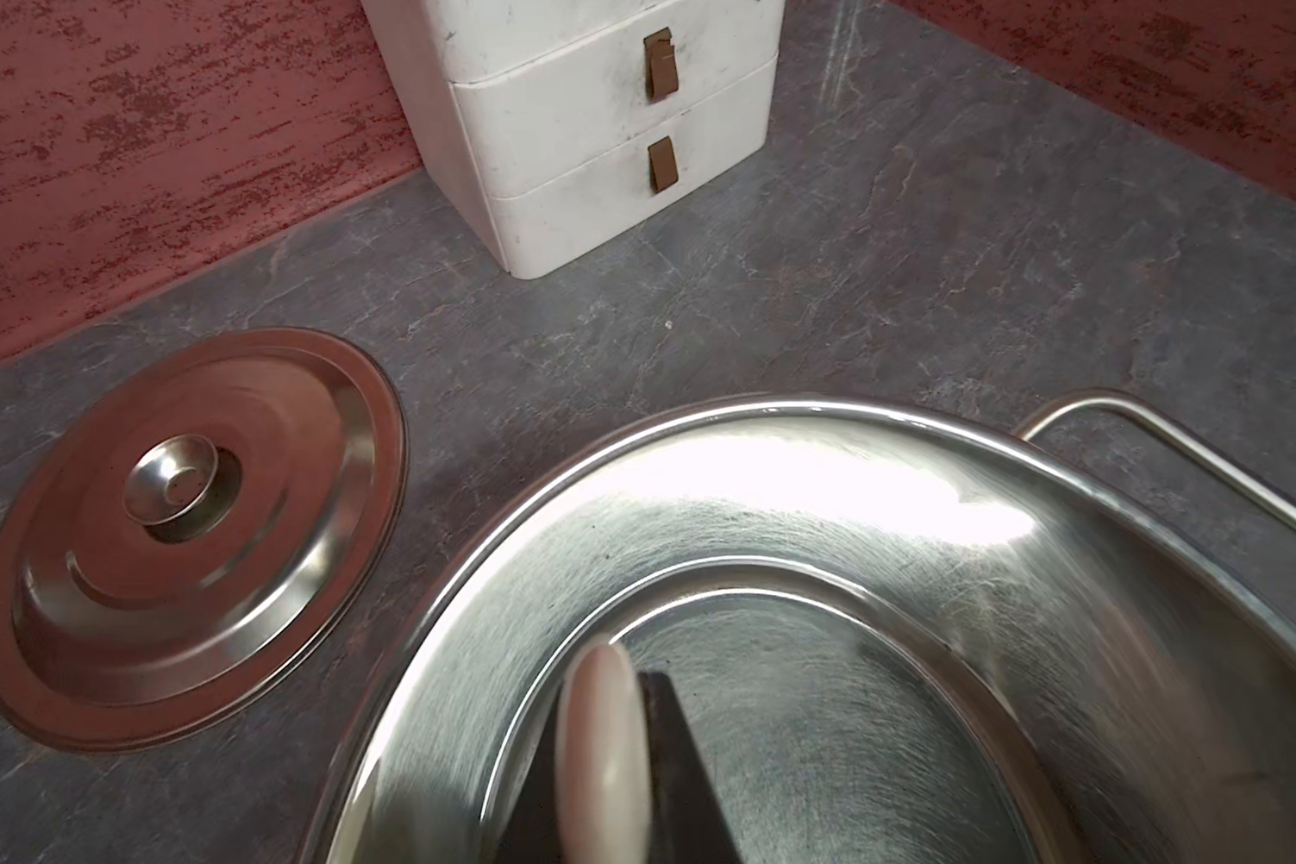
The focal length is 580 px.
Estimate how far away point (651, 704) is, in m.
0.084
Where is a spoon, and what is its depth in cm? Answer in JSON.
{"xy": [601, 763], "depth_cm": 7.0}
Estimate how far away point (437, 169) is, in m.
0.497
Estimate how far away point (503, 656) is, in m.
0.187
